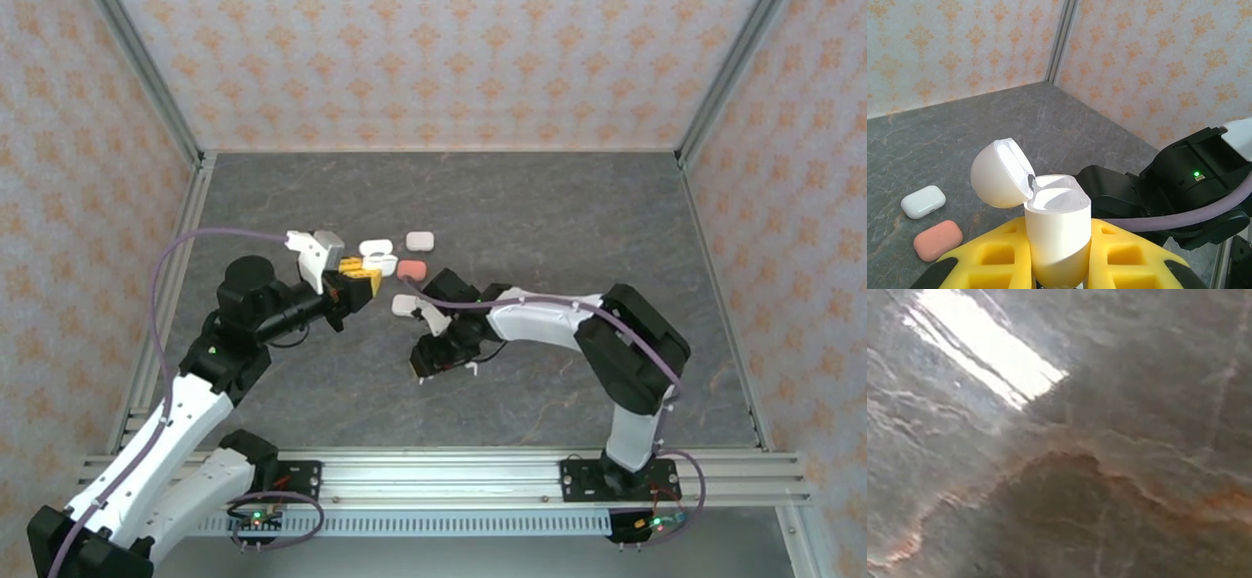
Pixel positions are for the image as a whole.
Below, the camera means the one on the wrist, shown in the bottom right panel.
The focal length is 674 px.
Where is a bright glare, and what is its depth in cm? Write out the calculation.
Location: (986, 341)
Edges: (915, 293), (1043, 395)
Apparent span = √((1043 - 915)² + (395 - 293)²) = 164 px
Real span ≈ 2.4 cm
Depth = focal length × real span / apparent span = 674 × 2.4 / 164 = 9.9 cm
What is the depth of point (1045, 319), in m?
0.090
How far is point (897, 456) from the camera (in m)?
0.108
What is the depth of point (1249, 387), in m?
0.080
